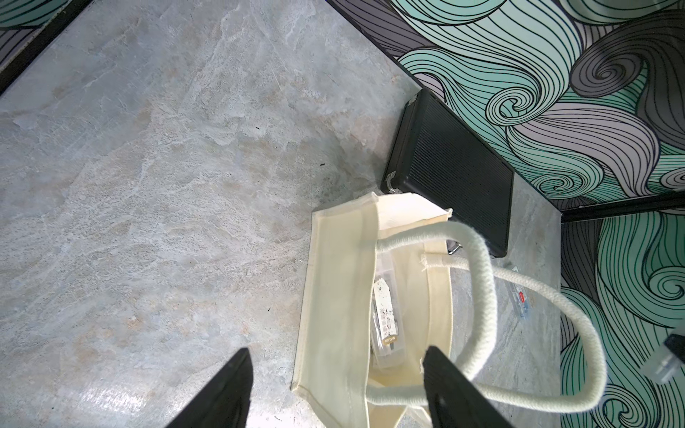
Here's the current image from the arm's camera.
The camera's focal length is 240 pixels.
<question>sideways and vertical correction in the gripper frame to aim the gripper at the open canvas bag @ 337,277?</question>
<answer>0.1 cm to the left, 9.8 cm down</answer>
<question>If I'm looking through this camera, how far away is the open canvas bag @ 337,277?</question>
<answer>28.3 cm</answer>
